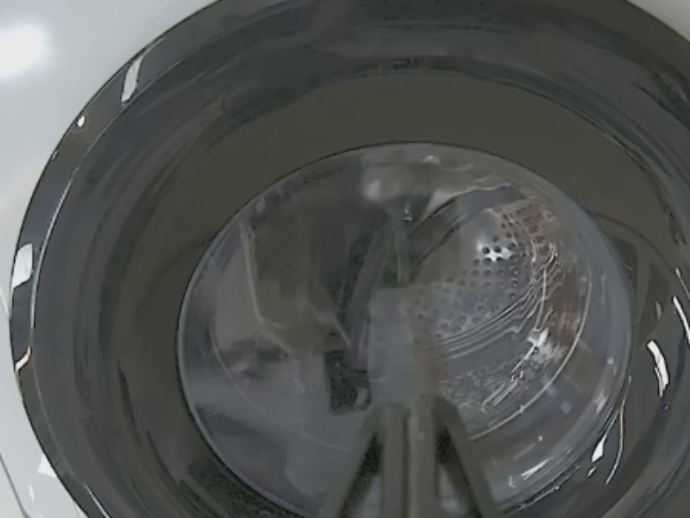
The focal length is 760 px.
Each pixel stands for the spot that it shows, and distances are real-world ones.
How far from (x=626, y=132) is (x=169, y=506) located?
16.01 inches

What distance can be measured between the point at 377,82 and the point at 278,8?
0.06 m

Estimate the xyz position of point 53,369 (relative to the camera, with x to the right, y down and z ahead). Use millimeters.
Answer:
(-190, 73, 505)

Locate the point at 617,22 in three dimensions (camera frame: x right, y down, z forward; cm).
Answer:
(15.1, -13.1, 42.6)

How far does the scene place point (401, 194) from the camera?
0.51m

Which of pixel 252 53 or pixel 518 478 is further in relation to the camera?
pixel 518 478

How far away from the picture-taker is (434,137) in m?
0.46

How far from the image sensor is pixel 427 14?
423 millimetres

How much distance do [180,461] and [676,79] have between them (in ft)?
1.36

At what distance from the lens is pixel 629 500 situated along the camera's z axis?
1.805 ft

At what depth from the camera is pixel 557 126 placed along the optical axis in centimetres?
45.0

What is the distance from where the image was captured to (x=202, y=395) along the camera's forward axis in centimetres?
54.4

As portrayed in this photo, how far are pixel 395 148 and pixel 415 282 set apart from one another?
0.333 ft

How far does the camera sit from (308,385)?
1.867 feet

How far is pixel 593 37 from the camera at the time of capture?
1.404 feet

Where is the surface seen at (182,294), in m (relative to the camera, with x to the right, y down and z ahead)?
(-0.103, 0.023, 0.496)

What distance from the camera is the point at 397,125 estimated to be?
451 mm

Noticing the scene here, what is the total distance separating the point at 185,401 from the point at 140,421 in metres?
0.03

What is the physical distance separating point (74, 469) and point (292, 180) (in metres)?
0.26
